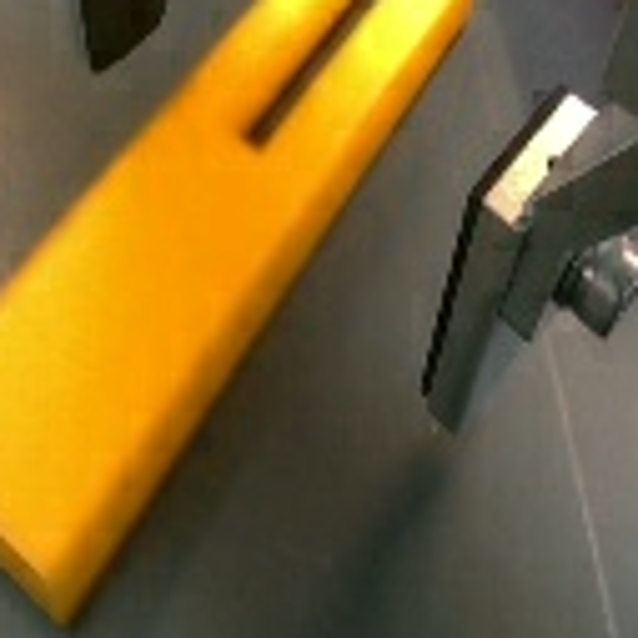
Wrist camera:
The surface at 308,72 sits 19 centimeters from the camera.
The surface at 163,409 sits 13 centimeters from the camera.
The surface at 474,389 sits 13 centimeters from the camera.
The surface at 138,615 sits 12 centimeters from the camera.
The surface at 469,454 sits 14 centimeters from the camera.
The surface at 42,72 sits 19 centimeters from the camera.
